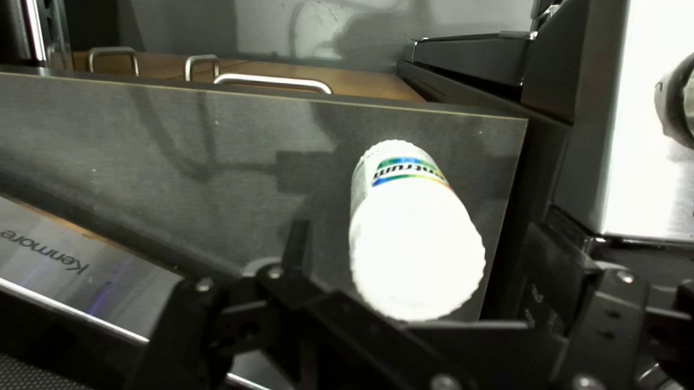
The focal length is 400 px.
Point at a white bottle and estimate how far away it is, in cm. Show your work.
Location: (415, 240)
Opposite edges: (349, 233), (474, 226)
Span in pixels = √((474 - 349)² + (233 - 226)²) = 125 px
True span ≈ 5.4 cm
Depth = focal length × true span / span in pixels = 400 × 5.4 / 125 = 17.3 cm
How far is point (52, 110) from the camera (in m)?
0.25
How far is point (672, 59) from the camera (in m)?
0.17
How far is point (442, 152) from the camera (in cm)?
24.9
